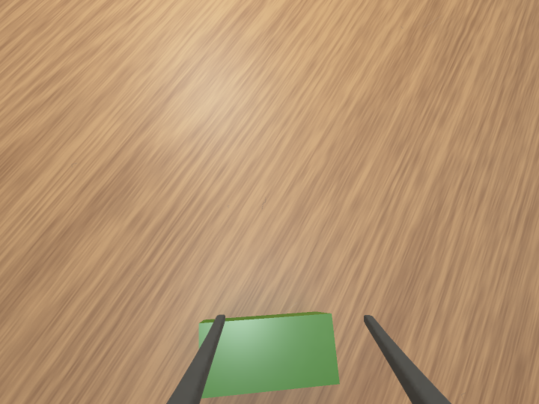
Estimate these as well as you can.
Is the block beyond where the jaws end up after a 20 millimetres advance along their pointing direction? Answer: Yes.
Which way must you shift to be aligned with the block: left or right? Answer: Left.
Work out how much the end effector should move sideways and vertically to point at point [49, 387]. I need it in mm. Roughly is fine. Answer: Left 154 millimetres; down 71 millimetres.
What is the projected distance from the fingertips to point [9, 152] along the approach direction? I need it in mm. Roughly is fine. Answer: 106 millimetres.
